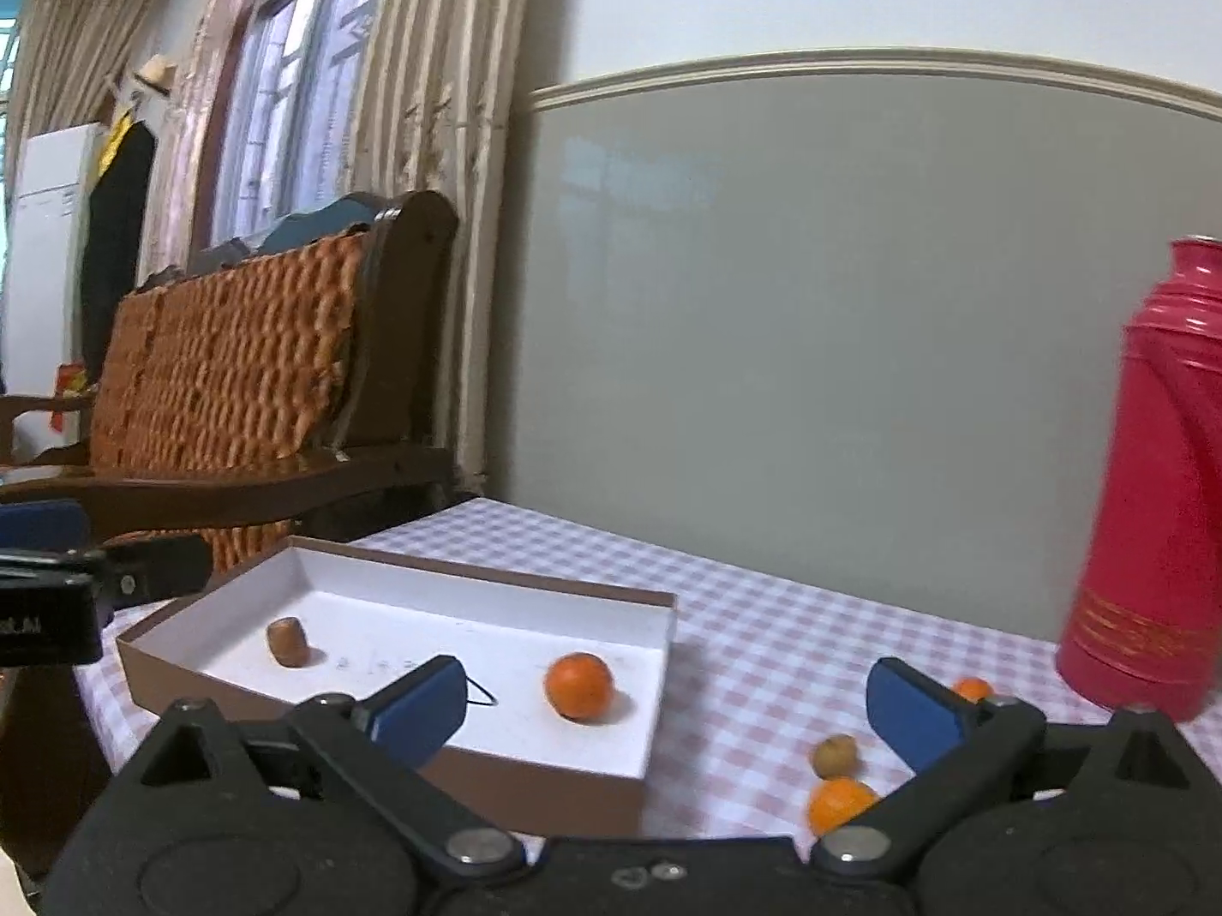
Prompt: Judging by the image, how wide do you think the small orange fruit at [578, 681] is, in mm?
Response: 40

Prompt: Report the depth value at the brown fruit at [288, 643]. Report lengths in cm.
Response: 35.1

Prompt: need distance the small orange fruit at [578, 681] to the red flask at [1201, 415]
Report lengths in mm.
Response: 425

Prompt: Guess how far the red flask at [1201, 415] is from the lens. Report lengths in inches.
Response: 11.8

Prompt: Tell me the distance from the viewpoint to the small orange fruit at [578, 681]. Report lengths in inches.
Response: 13.8

